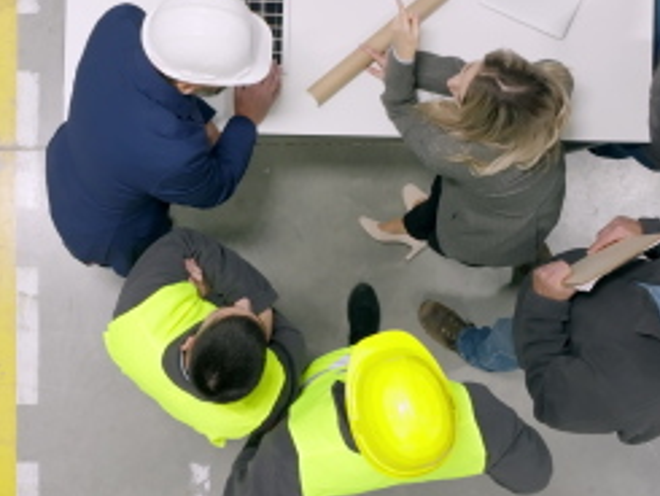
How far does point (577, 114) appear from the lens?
318cm

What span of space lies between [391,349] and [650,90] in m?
1.29

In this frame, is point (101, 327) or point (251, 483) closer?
point (251, 483)

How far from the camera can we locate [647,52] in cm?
322

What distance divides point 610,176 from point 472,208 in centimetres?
130

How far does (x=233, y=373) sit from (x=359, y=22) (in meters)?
1.27

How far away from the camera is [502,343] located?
3.68 metres

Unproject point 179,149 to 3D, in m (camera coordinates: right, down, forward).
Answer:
(-0.44, -0.29, 2.65)

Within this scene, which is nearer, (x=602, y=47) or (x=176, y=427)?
(x=602, y=47)

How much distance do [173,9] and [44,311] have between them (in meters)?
1.72

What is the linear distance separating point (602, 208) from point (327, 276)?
121 centimetres

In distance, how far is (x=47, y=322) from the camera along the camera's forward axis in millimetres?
3736

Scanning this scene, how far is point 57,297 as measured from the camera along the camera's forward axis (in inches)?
147

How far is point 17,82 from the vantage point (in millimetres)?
3724

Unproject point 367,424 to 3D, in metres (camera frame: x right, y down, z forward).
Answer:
(0.09, 0.48, 2.55)

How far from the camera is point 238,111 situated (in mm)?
2966

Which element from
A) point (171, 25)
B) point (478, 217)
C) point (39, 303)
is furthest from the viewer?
point (39, 303)

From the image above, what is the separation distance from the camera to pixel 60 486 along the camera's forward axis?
3.72 m

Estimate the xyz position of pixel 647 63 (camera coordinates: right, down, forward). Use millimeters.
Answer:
(998, -596, 3222)

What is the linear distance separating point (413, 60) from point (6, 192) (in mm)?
1812

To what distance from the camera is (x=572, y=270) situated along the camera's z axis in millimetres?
3010

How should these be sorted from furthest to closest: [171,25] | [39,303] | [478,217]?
[39,303] → [478,217] → [171,25]

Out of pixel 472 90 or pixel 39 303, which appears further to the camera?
pixel 39 303
